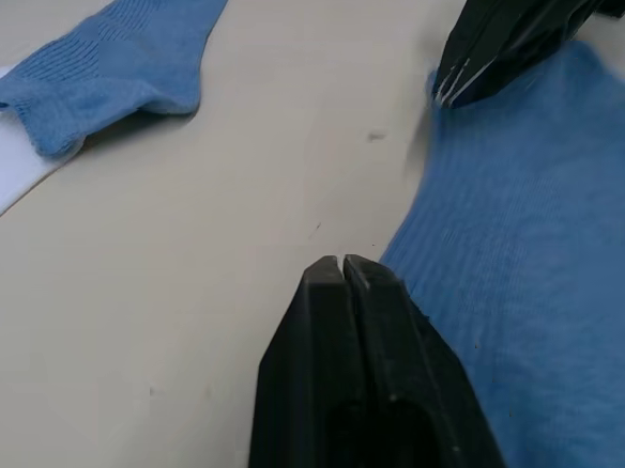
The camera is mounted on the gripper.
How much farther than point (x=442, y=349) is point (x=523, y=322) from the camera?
32 mm.

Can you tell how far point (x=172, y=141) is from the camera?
186 mm.

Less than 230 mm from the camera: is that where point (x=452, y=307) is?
Yes.

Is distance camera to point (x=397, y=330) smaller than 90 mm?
Yes.

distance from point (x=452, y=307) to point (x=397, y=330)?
41 mm.

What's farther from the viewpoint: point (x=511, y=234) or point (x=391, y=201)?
Point (x=391, y=201).

